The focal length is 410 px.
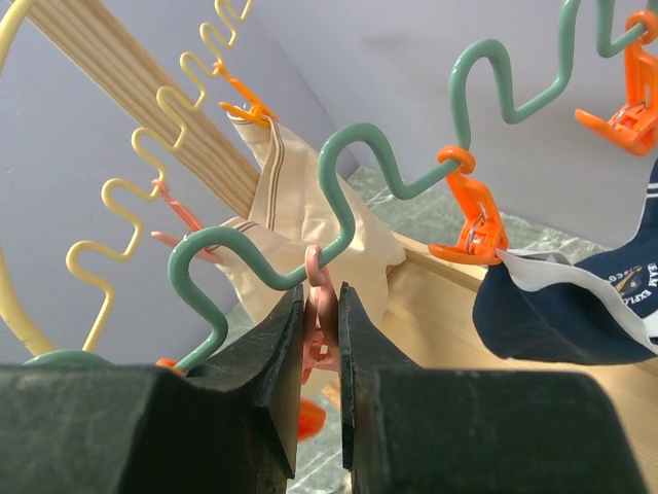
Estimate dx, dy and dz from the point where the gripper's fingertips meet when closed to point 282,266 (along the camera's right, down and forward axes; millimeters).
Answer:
(-50, 2, 254)

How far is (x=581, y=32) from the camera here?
30.1cm

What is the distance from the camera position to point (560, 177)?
0.440 meters

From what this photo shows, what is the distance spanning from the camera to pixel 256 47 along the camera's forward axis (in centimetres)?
66.7

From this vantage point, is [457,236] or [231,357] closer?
[231,357]

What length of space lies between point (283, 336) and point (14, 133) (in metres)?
0.625

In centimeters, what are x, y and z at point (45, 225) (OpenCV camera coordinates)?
(-42.7, -2.8, 58.5)

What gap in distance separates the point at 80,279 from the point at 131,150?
0.219 meters

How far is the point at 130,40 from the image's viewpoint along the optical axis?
312 millimetres

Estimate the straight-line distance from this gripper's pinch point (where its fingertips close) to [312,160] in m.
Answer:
0.250

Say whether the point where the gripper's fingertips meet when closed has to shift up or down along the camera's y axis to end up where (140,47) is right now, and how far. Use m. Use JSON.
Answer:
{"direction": "up", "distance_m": 0.176}

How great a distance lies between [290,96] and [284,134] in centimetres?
39.6

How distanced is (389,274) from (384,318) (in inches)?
2.87

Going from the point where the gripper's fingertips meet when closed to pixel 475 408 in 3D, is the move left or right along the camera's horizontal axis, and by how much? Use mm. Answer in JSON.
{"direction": "right", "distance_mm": 16}

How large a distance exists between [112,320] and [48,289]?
10.9 cm

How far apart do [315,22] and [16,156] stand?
445 millimetres

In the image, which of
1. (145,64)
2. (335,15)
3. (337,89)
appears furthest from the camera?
(337,89)

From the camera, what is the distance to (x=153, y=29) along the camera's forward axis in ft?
1.896

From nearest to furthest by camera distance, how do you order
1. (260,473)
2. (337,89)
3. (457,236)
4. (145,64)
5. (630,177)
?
1. (260,473)
2. (145,64)
3. (630,177)
4. (457,236)
5. (337,89)

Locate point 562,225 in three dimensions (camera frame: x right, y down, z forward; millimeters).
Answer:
(281, -24, 500)

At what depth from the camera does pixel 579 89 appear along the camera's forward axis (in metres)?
0.339

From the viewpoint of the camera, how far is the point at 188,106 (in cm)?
35.0

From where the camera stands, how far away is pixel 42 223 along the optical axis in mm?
582

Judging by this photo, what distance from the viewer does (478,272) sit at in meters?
0.478

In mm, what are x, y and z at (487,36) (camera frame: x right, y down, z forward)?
(137, -190, 365)

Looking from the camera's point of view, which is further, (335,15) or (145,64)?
(335,15)

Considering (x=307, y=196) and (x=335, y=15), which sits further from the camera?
(x=335, y=15)
